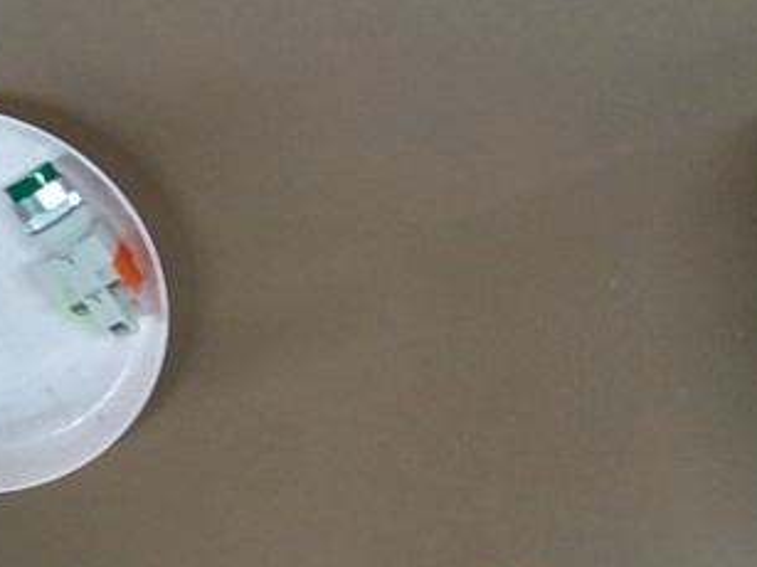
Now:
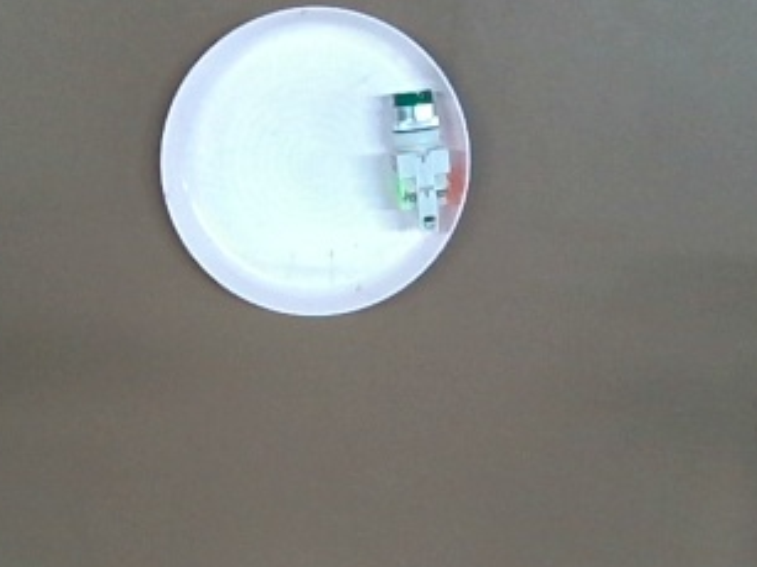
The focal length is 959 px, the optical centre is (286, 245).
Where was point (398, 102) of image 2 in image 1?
[15, 197]
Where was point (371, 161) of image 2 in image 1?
[36, 268]
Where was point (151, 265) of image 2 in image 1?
out of view
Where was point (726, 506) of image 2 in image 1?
[676, 468]
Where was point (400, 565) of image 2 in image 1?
out of view
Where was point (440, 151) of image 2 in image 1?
[89, 239]
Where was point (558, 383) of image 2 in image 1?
[402, 417]
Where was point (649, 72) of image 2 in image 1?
[335, 1]
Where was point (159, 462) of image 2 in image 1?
out of view
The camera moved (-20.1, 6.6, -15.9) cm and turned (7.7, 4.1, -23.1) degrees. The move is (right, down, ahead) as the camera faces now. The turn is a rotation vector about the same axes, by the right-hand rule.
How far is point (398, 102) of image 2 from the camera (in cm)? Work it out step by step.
Same point in image 1: (15, 197)
Lens distortion: small
With the camera's turn undone = (15, 197) rotated by (-7.7, -4.1, 23.1) degrees = (-42, 205)
Shift in x = -42 - 398 = -440 px
Pixels from centre = -42 - 286 = -328 px
Depth = (focal length * move right - pixels from centre * move ahead) / shift = (959 * (-20.1) - (-328) * (-15.9)) / (-440) = (-19275.9 - 5215.2) / (-440) = -24491.1 / (-440) = 55.7 cm
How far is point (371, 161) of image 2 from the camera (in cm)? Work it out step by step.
Same point in image 1: (36, 268)
Lens distortion: small
With the camera's turn undone = (36, 268) rotated by (-7.7, -4.1, 23.1) degrees = (-53, 279)
Shift in x = -53 - 371 = -424 px
Pixels from centre = -53 - 286 = -339 px
Depth = (focal length * move right - pixels from centre * move ahead) / shift = (959 * (-20.1) - (-339) * (-15.9)) / (-424) = (-19275.9 - 5390.1) / (-424) = -24666 / (-424) = 58.2 cm
